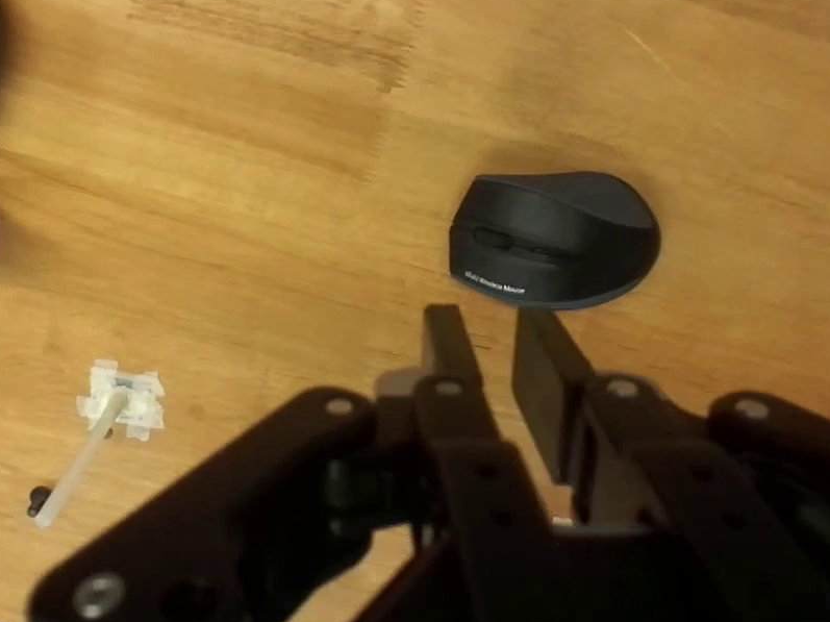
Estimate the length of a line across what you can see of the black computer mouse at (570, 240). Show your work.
Actual size: about 9.9 cm
Edges: (450, 245), (661, 237)
Size in the image = sqrt((661 - 450)^2 + (245 - 237)^2) = 211 px
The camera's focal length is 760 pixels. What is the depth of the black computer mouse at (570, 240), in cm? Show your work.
Distance from the camera = focal length * actual size / size in the image = 760 * 9.9 / 211 = 35.7 cm
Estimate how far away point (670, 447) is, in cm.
10.3
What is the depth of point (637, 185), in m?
0.388
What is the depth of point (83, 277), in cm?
41.3
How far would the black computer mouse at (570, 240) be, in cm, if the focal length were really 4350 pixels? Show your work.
Distance from the camera = focal length * actual size / size in the image = 4350 * 9.9 / 211 = 204.1 cm
